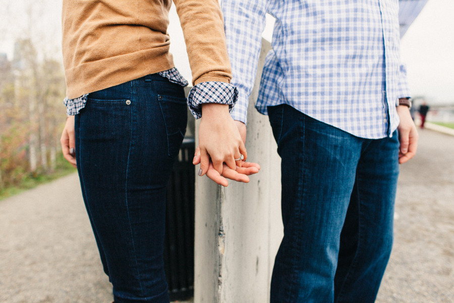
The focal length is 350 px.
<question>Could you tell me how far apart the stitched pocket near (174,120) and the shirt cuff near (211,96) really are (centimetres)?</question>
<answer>14.7 cm.</answer>
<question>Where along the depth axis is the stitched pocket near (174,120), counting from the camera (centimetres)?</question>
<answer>83.3 cm.</answer>
